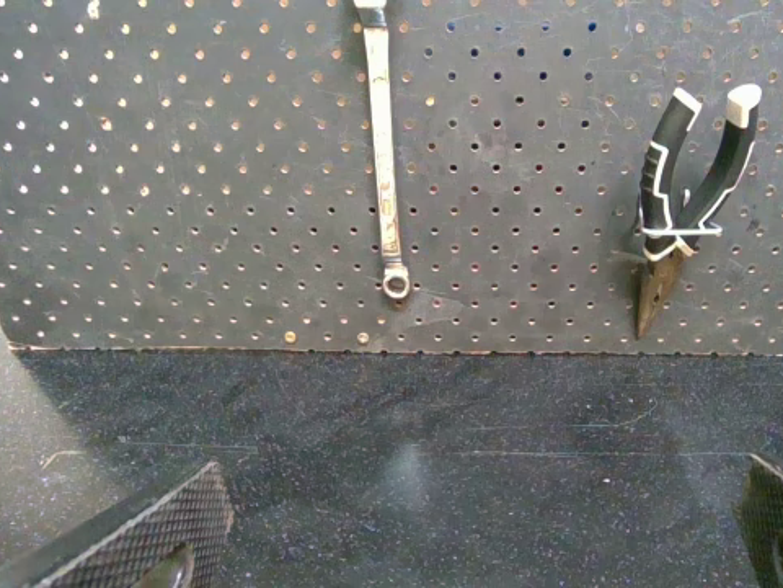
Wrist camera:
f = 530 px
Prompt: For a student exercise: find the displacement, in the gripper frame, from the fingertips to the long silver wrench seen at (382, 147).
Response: 6.8 centimeters to the left, 1.2 centimeters up and 24.5 centimeters forward in the hand's frame.

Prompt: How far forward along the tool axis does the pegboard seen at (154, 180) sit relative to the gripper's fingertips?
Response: Roughly 24.5 centimeters.

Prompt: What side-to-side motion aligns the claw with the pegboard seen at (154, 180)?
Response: Best guess: 21.6 centimeters to the left.

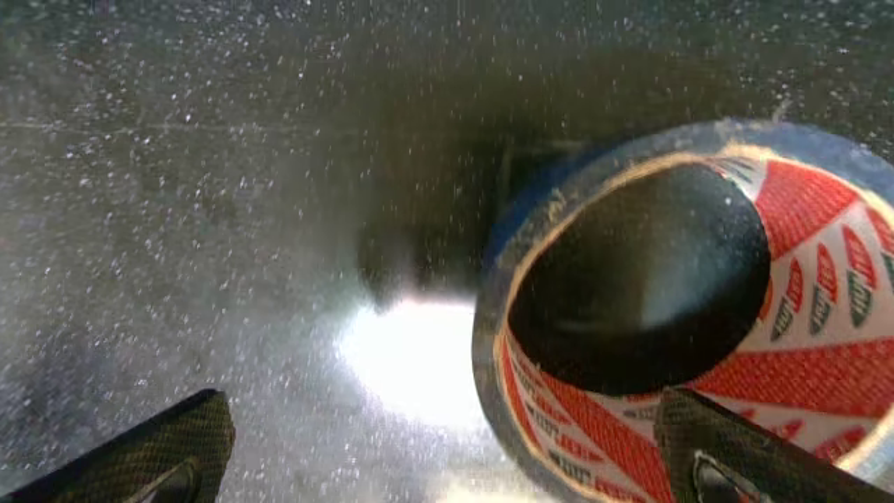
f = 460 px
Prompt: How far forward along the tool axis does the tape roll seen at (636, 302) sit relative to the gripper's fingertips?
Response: Roughly 4.4 centimeters.

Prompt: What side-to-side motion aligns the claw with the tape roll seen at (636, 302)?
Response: Best guess: 5.7 centimeters to the right.

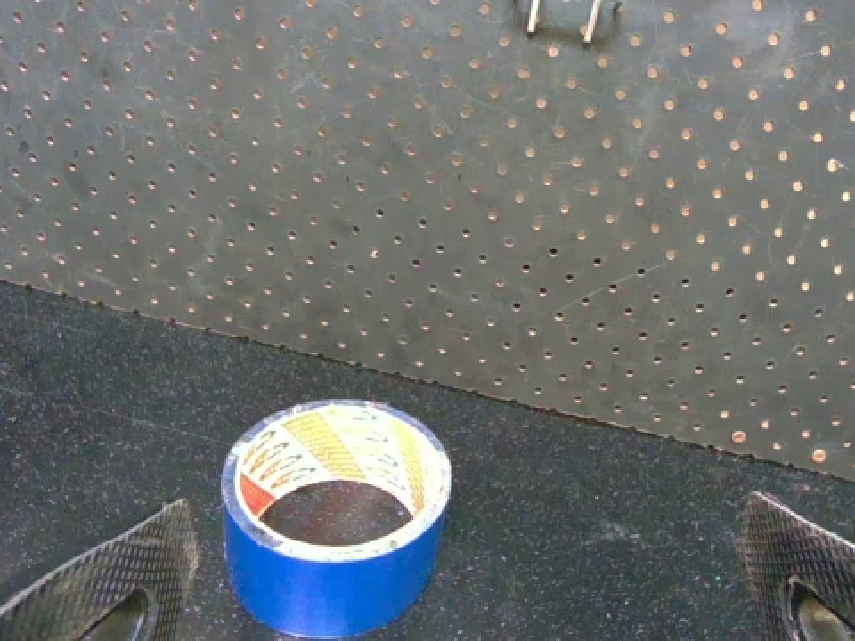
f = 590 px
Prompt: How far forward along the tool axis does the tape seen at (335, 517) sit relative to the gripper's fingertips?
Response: Roughly 12.8 centimeters.

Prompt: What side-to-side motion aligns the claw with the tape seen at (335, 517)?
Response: Best guess: 6.7 centimeters to the left.

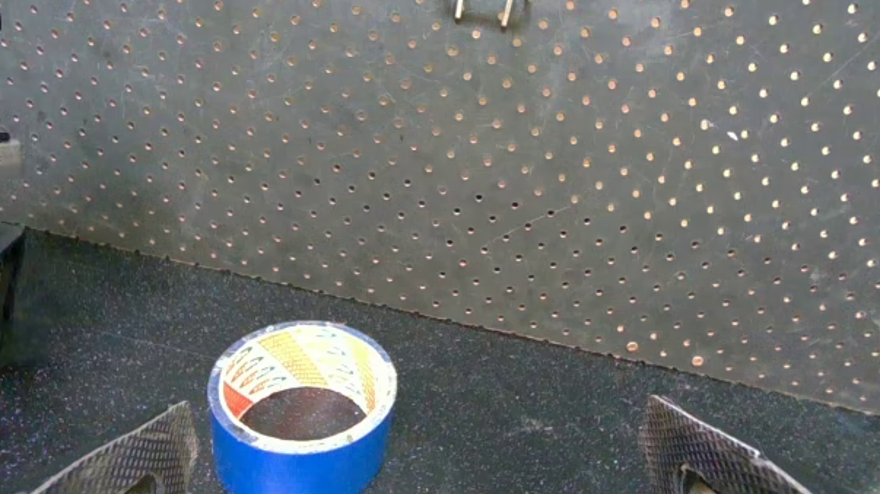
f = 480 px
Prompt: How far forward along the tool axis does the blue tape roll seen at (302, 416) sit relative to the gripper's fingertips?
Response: Roughly 12.8 centimeters.

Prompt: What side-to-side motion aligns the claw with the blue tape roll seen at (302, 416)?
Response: Best guess: 7.1 centimeters to the left.

